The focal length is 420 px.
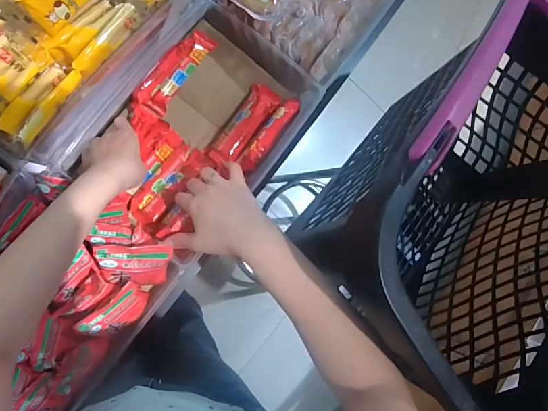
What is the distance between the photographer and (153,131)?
0.52 metres

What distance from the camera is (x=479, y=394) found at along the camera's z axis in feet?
1.63

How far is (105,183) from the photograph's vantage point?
1.273 ft

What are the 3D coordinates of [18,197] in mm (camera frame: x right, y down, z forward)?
(-291, -17, 419)

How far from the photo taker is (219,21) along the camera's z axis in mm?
565

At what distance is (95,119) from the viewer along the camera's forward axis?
48.7 centimetres

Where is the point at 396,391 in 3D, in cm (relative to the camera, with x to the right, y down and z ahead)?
(12.1, 16.3, 34.8)

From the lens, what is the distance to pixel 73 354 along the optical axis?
0.42m

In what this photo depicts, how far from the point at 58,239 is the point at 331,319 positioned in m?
0.26

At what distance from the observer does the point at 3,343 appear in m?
0.25

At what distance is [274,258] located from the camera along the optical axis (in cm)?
40.5

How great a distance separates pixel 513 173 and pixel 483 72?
51.5 cm

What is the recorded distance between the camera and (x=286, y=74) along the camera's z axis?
0.58 metres

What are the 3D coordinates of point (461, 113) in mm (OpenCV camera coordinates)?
(178, -89, 356)
